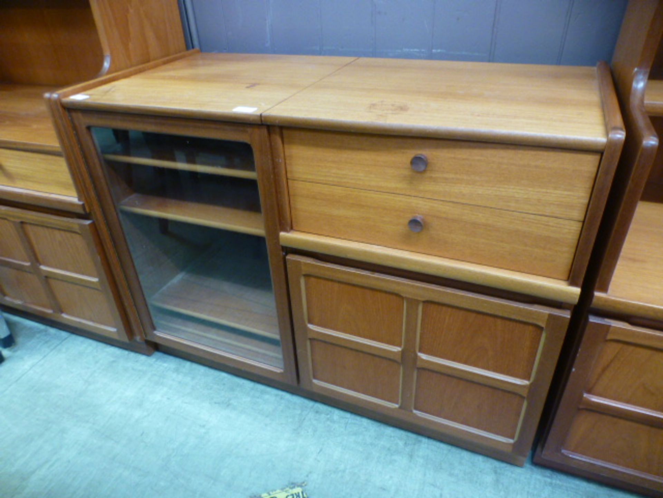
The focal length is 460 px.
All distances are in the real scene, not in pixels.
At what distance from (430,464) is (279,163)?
0.86 meters

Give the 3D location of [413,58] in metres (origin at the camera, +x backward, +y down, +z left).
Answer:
(-1.26, -0.52, -0.23)

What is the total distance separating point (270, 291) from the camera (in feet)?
4.91

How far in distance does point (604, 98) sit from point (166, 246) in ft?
4.09

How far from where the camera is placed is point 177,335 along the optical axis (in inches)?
57.7

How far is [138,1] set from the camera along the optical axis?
4.10ft

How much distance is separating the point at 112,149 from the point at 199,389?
2.47 feet

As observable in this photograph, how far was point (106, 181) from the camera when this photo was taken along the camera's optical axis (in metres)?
1.20

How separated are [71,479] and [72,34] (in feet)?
4.48

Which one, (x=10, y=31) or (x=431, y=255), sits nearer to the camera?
(x=431, y=255)

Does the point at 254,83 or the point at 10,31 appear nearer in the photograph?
the point at 254,83

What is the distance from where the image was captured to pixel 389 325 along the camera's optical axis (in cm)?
107

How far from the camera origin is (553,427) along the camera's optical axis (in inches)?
41.4

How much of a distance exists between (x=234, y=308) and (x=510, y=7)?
112 centimetres

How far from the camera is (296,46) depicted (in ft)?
4.50

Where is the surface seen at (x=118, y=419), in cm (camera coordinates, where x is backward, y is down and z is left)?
(-135, 50, 62)

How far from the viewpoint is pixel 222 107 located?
948 millimetres

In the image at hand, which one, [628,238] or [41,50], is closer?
[628,238]

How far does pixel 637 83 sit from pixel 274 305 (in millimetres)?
1048

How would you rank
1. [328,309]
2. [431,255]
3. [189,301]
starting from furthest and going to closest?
[189,301] > [328,309] > [431,255]

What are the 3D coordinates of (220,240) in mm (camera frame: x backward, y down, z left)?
(-1521, -27, 367)

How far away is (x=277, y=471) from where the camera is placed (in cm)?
120

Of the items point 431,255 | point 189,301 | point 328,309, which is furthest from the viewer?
point 189,301
